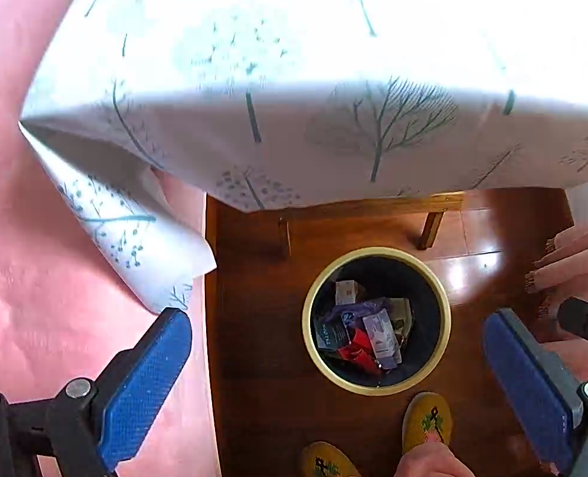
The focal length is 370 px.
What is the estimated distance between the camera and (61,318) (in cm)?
28.4

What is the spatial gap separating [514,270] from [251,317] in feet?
2.133

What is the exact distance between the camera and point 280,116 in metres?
0.205

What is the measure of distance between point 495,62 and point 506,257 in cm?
75.6

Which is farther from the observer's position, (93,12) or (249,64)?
(93,12)

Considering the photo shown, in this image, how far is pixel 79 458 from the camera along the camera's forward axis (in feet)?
0.168

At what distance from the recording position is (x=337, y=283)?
2.229 ft

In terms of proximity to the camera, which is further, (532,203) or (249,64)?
(532,203)

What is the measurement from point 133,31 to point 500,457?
3.378 feet

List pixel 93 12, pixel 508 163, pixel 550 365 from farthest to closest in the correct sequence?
1. pixel 508 163
2. pixel 93 12
3. pixel 550 365

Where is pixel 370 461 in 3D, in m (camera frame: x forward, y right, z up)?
(0.692, 0.154, -0.500)

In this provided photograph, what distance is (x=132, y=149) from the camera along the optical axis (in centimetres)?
22.5

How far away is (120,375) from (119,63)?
0.654 feet

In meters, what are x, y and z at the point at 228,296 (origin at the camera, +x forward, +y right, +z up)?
(0.801, -0.146, -0.129)

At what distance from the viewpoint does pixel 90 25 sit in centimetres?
21.1

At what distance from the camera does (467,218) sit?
0.842 m

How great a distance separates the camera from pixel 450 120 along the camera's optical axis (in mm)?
210

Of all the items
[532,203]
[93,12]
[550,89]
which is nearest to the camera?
[550,89]

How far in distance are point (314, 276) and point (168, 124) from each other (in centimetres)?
63.6

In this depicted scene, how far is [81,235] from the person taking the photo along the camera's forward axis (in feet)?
1.006

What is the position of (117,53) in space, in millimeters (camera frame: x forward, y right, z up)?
(200, -121, 118)

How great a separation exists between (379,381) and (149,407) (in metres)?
0.545

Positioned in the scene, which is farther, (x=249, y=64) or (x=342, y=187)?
(x=342, y=187)
